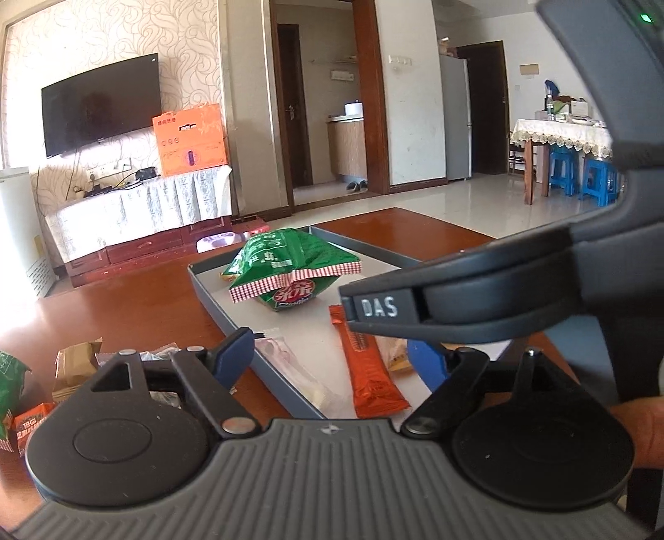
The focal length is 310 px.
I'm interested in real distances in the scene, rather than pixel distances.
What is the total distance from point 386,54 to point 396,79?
29.2 cm

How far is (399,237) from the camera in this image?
0.475m

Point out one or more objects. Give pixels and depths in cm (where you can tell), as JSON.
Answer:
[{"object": "green bag", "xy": [286, 266], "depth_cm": 27.0}, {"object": "orange packet", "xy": [33, 420]}]

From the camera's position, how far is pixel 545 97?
3.476 metres

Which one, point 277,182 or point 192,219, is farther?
point 277,182

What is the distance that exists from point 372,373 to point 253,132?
2.410 metres

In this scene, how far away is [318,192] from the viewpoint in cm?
344.0

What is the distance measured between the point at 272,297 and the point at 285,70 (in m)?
4.102

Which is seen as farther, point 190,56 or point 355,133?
point 355,133

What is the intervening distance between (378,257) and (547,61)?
5323 mm

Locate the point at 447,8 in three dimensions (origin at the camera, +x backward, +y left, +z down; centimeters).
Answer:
(-403.0, -217.0, -471.8)

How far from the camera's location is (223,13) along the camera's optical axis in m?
1.759

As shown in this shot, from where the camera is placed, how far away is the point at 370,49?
256.3 cm

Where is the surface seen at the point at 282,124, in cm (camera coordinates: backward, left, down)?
(-233.2, 40.0, -111.4)

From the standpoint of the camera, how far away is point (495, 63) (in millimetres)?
3890

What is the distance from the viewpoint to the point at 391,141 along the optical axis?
296.9 cm

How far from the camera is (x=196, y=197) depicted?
1.791 metres

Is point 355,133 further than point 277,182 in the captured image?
Yes
